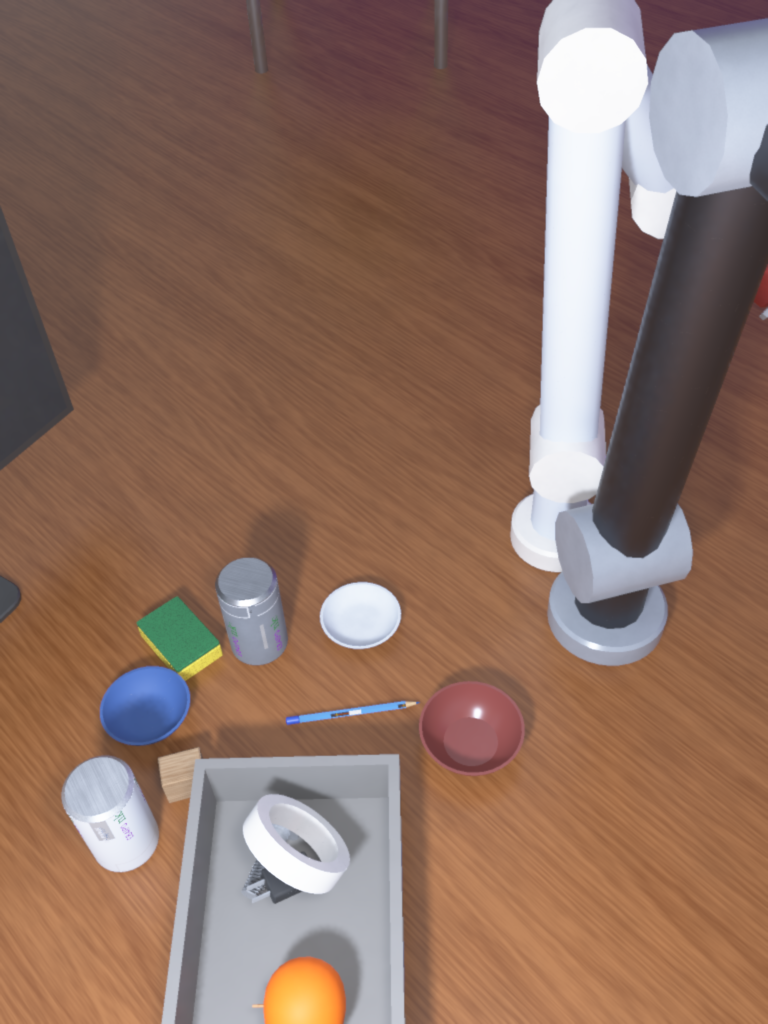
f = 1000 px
Given 60cm, is the spot at (124,869) nearer the camera than that? (yes/no)
No.
What's the as-the-crow-flies distance from the bowl located at (471,728) to the sponge located at (179,638)? I need it in cm.
34.3cm.
How far is the spot at (601,659) to the can located at (252,610)? I need it in cm.
39.0cm.
So how far away from us is the sponge located at (179,638) in this picture? I need it in cm.
113.3cm.
Find the distance between the can located at (252,610) and the camera. I need it in cm.
105.6cm.
Guess how far the bowl located at (471,728) is from the lens. I need it in cm.
107.3cm.
What is the depth value of the spot at (289,725)? I need it in cm.
108.7cm.
Is the camera more than 300cm away from the spot at (58,379)? (yes/no)
No.
